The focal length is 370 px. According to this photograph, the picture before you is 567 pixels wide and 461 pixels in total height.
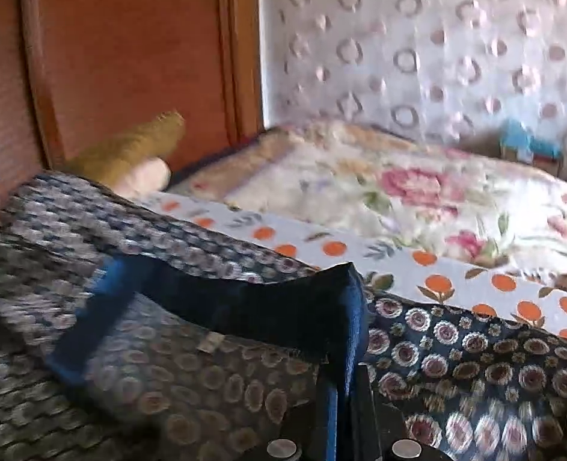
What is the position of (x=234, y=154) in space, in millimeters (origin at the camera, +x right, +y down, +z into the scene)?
(-170, -259, 1266)

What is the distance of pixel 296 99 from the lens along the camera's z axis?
2.14 meters

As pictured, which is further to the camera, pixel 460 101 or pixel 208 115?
pixel 460 101

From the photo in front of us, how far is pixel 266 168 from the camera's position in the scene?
1.16m

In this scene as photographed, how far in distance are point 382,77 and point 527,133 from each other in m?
0.80

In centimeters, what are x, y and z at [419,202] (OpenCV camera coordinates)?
(37.2, -8.3, 98.7)

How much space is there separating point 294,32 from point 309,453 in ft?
7.23

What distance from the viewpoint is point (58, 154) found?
79.0cm

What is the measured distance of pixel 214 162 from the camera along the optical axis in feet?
4.11

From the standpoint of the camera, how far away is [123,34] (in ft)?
2.81

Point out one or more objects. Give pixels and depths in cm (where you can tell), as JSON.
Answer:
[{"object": "navy patterned garment", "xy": [495, 395]}, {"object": "bed", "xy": [404, 185], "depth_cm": 107.5}, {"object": "curtain", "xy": [463, 23], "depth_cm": 146.6}]

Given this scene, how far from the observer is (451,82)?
1648 mm

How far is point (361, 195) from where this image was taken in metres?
1.03

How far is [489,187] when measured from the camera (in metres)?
1.05

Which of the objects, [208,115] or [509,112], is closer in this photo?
[208,115]

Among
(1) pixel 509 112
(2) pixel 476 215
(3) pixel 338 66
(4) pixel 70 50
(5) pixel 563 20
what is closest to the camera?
(4) pixel 70 50

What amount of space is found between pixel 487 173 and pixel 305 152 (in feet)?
2.06

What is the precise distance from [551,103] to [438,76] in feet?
1.93
